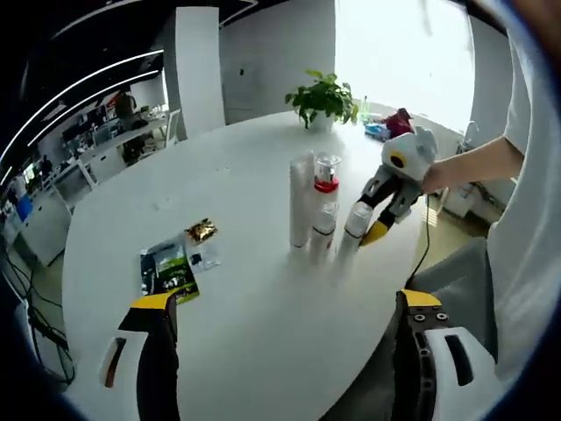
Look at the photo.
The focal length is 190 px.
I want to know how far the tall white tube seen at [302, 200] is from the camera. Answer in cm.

24.4

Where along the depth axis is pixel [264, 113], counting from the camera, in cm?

288.2

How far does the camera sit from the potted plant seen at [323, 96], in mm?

782

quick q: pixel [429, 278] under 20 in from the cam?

Yes

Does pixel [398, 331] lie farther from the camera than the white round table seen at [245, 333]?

No

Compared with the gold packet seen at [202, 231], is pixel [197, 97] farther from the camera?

Yes

